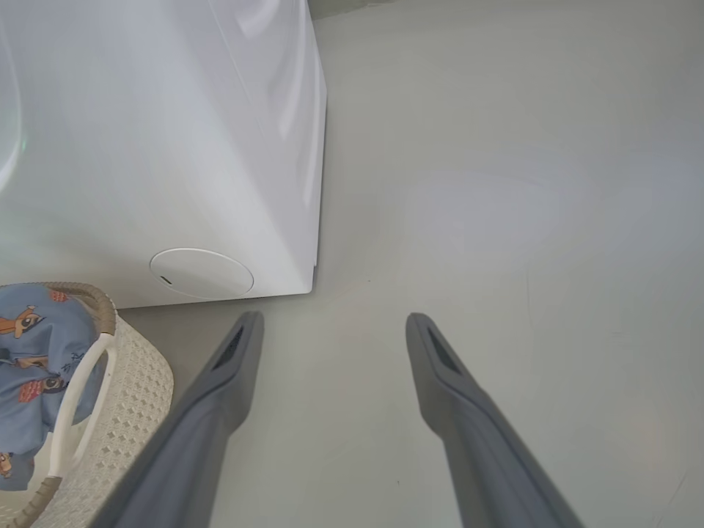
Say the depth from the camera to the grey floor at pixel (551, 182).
Close to 17.6 inches.
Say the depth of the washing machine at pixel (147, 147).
Close to 8.9 inches.
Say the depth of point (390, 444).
Close to 12.8 inches.
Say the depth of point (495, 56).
Close to 23.8 inches.
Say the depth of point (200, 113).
Close to 8.1 inches.
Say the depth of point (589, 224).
Close to 16.1 inches.
